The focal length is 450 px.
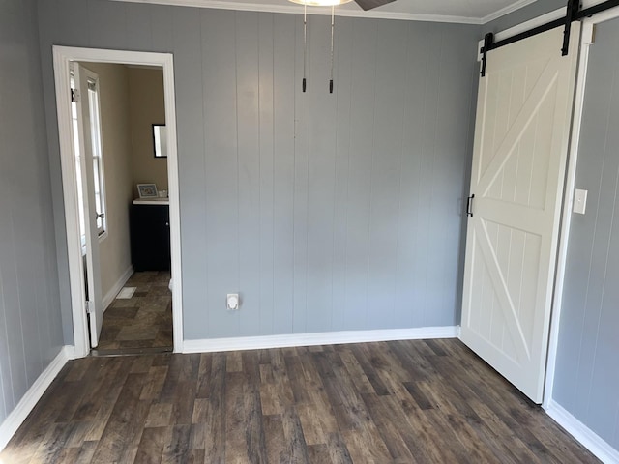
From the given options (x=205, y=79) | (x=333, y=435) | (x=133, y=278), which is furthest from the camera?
(x=133, y=278)

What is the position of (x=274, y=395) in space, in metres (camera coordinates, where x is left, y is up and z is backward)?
(0.22, -1.00, -2.73)

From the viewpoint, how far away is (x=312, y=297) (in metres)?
3.38

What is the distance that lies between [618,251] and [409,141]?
1577 mm

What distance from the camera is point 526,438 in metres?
2.35

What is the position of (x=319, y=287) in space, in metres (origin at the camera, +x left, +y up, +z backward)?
(-0.08, -0.42, -3.37)

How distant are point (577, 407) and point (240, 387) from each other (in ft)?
6.31

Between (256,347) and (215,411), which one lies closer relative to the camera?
(215,411)

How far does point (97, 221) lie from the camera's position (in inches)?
144

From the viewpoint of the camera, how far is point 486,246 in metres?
3.13

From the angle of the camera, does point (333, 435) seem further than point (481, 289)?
No

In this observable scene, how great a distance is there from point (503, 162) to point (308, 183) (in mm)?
1315

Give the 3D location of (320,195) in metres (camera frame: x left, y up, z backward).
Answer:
(-0.08, 0.26, -3.24)

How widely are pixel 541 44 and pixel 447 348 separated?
2167 millimetres

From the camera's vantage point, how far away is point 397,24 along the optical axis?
3.12m

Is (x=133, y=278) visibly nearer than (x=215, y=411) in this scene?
No

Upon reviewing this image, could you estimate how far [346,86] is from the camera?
314cm

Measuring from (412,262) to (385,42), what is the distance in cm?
163

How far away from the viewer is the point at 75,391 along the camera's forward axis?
2.72m

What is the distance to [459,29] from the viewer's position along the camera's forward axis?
3207 millimetres

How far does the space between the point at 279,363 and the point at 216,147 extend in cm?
157

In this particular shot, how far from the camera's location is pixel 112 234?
4.48 metres

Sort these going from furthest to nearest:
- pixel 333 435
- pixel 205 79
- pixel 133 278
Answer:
pixel 133 278 > pixel 205 79 > pixel 333 435
